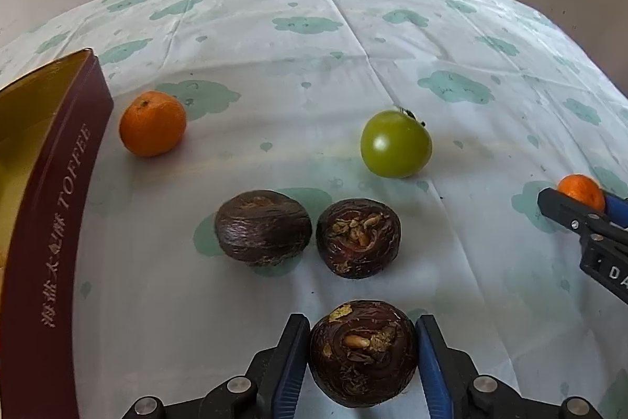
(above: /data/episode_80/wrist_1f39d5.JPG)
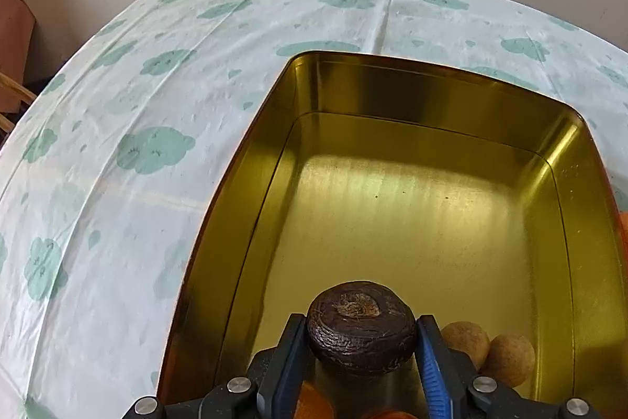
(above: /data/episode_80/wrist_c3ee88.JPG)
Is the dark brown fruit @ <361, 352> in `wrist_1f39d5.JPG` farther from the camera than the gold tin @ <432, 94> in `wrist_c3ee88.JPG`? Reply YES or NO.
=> NO
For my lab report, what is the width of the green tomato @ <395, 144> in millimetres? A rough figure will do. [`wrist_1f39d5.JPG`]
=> 37 millimeters
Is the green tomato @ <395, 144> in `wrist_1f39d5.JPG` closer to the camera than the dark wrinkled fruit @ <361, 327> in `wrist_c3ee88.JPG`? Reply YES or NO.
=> NO
